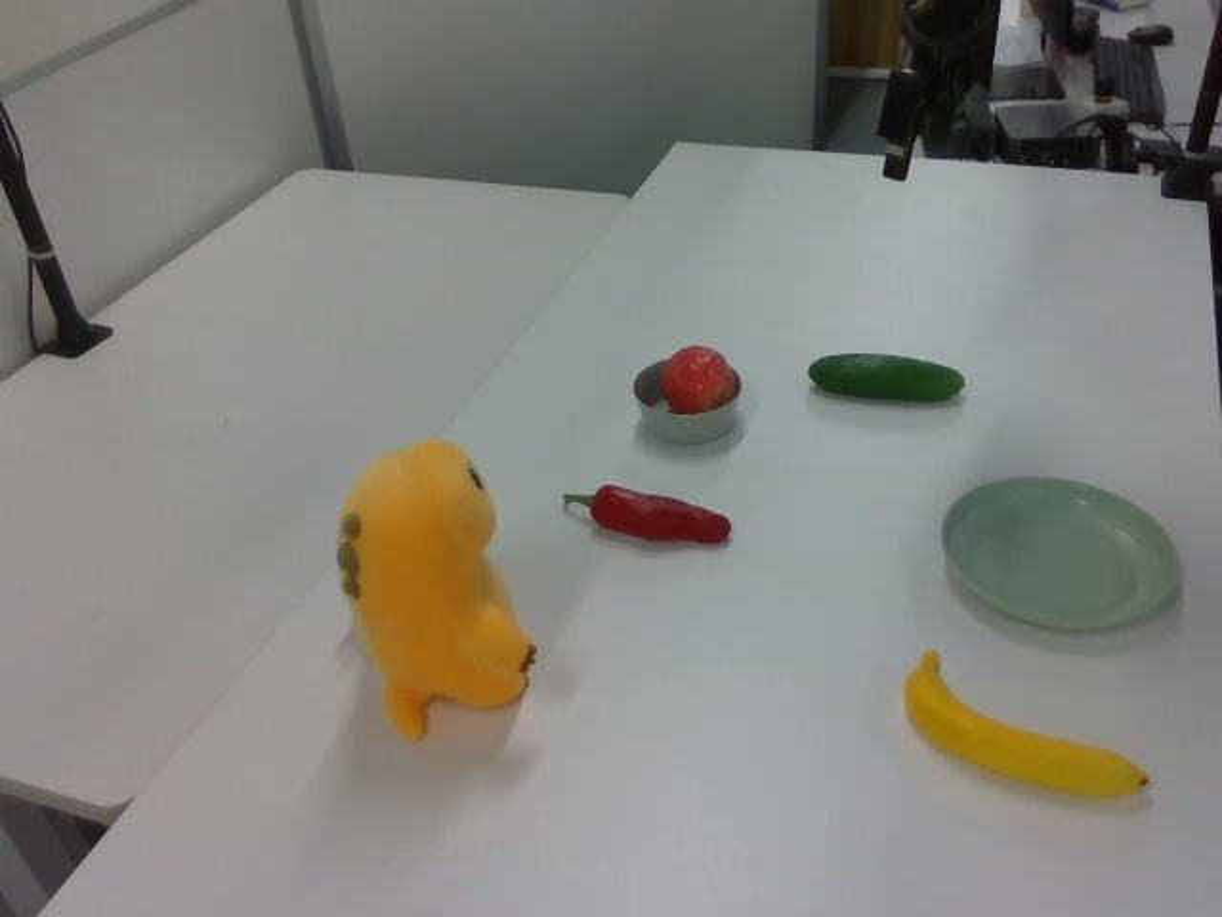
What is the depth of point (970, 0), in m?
0.954
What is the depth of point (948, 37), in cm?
97.3
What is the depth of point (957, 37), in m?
0.973
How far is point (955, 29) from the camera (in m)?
0.969
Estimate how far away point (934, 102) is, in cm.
101.2
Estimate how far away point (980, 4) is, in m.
0.959
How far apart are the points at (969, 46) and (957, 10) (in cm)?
3.5
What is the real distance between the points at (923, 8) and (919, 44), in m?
0.030
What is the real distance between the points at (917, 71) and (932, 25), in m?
0.038
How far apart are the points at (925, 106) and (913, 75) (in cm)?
4.4
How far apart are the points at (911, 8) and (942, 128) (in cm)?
15.0
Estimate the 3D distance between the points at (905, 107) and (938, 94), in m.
0.046
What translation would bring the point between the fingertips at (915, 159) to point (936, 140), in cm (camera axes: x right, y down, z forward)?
2.7, -2.5, 2.5
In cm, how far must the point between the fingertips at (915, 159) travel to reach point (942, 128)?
4.7
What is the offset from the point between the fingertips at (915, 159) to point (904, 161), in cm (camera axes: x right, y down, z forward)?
-2.2, 1.4, -4.6
